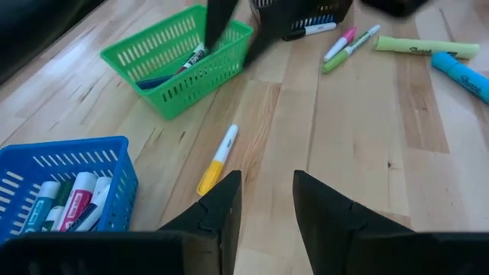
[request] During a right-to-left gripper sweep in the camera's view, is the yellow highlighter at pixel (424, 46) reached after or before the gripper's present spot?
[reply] Before.
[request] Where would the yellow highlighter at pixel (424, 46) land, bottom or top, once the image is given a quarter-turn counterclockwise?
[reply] Top.
